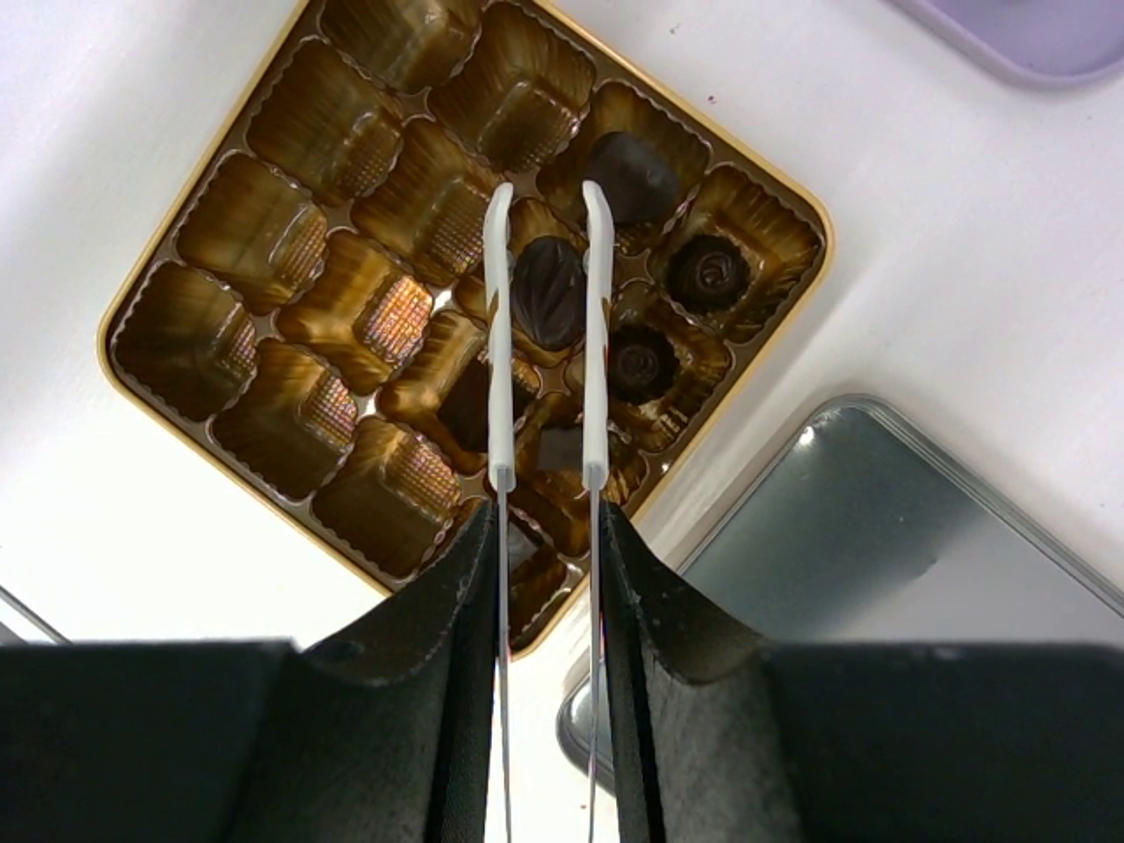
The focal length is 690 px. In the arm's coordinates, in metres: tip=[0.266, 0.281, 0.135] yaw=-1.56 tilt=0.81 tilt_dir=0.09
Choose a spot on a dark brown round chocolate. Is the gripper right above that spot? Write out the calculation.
Dark brown round chocolate: pixel (641, 355)
Where the gripper would land: (573, 469)
Gap right in the picture ≈ 0.022 m
Gap up in the picture ≈ 0.039 m
Picture right, in the arm's axes = (cos(yaw), sin(yaw)) = (cos(-1.56), sin(-1.56)) = (0.011, -1.000)
Picture up, in the arm's axes = (-sin(yaw), cos(yaw)) = (1.000, 0.011)
Move = gap right × picture right + gap up × picture up = 0.022 × (0.011, -1.000) + 0.039 × (1.000, 0.011) = (0.039, -0.022) m
Goal = tip + move = (0.266, 0.281) + (0.039, -0.022) = (0.305, 0.259) m
Length of the move = √(0.039² + (-0.022)²) = 0.045 m
Lined up (within 0.02 m)? 0.045 ≥ 0.02, so no
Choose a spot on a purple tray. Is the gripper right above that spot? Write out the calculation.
Purple tray: pixel (1031, 43)
Where the gripper would land: (573, 469)
Gap right in the picture ≈ 0.161 m
Gap up in the picture ≈ 0.149 m
Picture right, in the arm's axes = (cos(yaw), sin(yaw)) = (cos(-1.56), sin(-1.56)) = (0.011, -1.000)
Picture up, in the arm's axes = (-sin(yaw), cos(yaw)) = (1.000, 0.011)
Move = gap right × picture right + gap up × picture up = 0.161 × (0.011, -1.000) + 0.149 × (1.000, 0.011) = (0.151, -0.159) m
Goal = tip + move = (0.266, 0.281) + (0.151, -0.159) = (0.417, 0.122) m
Length of the move = √(0.151² + (-0.159)²) = 0.219 m
Lined up (within 0.02 m)? 0.219 ≥ 0.02, so no
